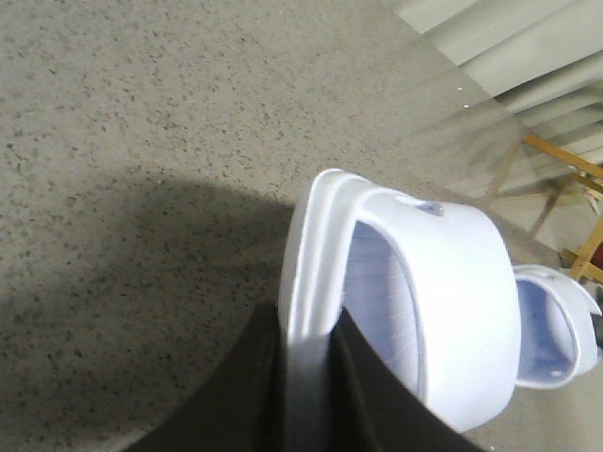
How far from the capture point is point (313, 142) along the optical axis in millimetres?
340

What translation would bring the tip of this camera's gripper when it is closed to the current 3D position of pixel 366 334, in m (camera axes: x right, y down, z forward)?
(0.024, 0.014, 0.055)

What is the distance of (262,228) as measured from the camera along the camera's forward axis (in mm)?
270

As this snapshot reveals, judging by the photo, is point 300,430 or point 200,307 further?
point 200,307

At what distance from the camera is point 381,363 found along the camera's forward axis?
0.284 feet

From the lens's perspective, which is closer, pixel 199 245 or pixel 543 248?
pixel 199 245

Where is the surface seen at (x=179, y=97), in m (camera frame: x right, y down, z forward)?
(-0.066, -0.059, 0.250)

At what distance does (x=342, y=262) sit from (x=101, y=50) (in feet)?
0.572

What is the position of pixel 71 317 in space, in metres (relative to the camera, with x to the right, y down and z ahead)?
(-0.086, 0.041, 0.175)

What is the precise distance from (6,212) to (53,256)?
0.022 metres

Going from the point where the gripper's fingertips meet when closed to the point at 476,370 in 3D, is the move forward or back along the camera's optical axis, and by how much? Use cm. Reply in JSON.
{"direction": "forward", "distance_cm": 3.0}

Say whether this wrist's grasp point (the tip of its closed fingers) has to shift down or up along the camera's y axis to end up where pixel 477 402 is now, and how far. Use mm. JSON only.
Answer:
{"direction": "down", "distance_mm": 29}

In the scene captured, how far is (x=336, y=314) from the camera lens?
0.340ft

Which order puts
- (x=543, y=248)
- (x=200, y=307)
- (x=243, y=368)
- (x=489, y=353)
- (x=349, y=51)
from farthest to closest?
(x=543, y=248), (x=349, y=51), (x=200, y=307), (x=489, y=353), (x=243, y=368)

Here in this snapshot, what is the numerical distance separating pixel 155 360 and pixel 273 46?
0.232 metres

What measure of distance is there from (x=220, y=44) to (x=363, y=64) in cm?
19.7

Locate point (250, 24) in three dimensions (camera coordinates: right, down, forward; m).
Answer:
(-0.036, -0.126, 0.321)

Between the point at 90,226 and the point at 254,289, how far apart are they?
0.304 feet

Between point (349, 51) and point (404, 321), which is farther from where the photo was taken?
point (349, 51)

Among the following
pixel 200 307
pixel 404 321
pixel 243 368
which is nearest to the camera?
pixel 243 368

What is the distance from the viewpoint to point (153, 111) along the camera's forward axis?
9.19 inches

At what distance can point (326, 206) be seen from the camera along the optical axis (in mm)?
125

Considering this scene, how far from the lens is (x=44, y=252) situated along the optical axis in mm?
174

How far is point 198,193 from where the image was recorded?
0.240 meters

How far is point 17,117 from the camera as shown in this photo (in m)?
0.181

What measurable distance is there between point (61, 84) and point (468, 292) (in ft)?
0.598

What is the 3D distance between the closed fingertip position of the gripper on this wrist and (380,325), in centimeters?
6.5
